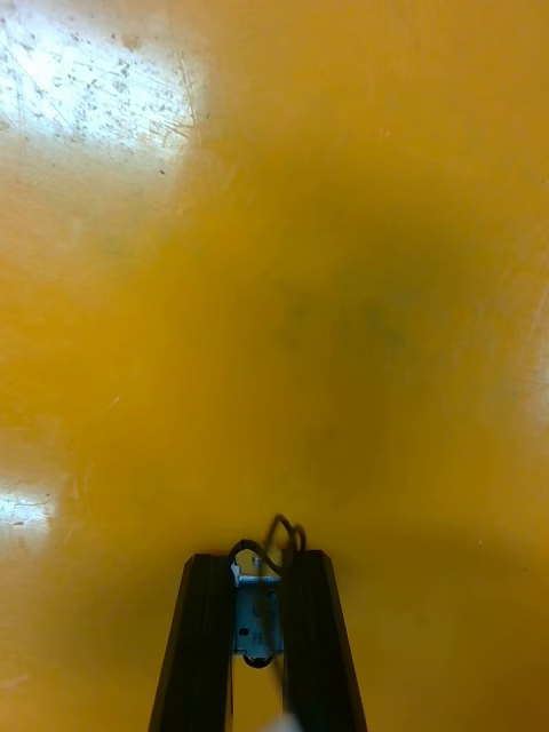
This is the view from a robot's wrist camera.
Distance between the spot at 363,64 and the spot at 485,520 please
A: 9.8 cm B: 15.7 cm C: 6.1 cm
A
What's the camera's distance to the spot at 477,644?
A: 7.2 cm B: 11.3 cm C: 4.6 cm D: 3.0 cm
B
How far back from the lens is the spot at 411,284?
A: 13.4 cm B: 8.6 cm
B
Is the spot at 363,64 nearer the camera than the spot at 37,623, or is it the reverse?
A: the spot at 363,64 B: the spot at 37,623
A
How far from the camera would you say the spot at 485,520 is?
A: 24.3 cm B: 6.7 cm C: 10.3 cm D: 15.8 cm
C
